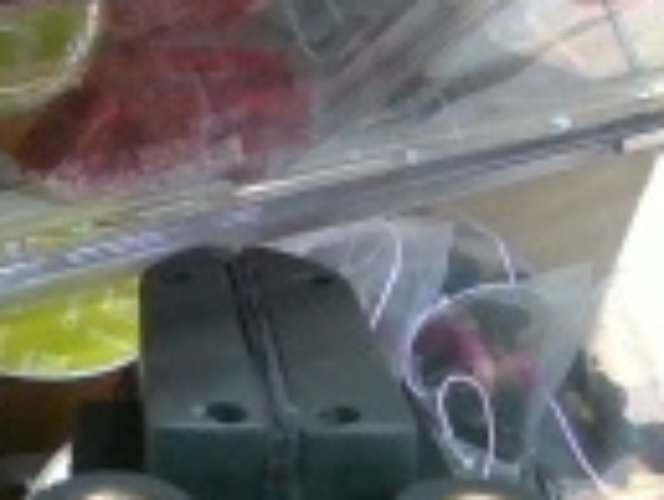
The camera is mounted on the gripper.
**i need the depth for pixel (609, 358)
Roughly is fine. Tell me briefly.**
Seen from the camera, pixel (609, 358) lies at a depth of 11 in.

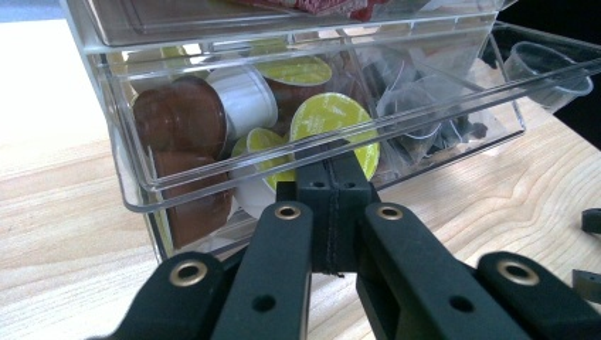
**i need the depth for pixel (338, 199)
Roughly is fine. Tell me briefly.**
Seen from the camera, pixel (338, 199) lies at a depth of 3 in.

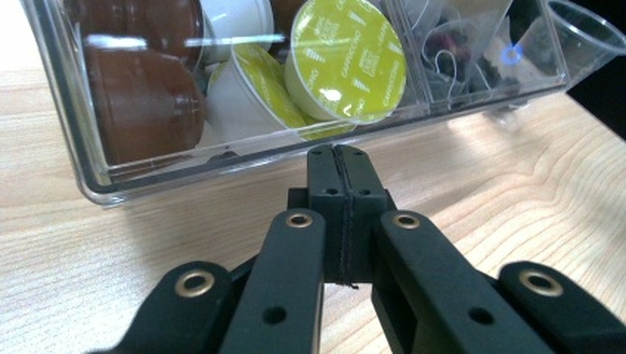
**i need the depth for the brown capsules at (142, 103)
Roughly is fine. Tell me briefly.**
Seen from the camera, the brown capsules at (142, 103) lies at a depth of 4 in.

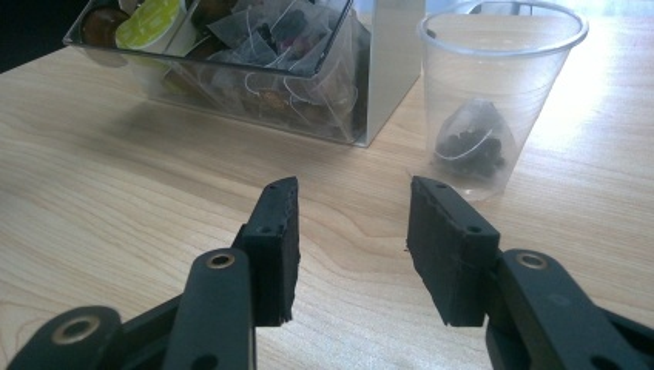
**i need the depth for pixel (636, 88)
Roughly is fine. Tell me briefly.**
Seen from the camera, pixel (636, 88) lies at a depth of 10 in.

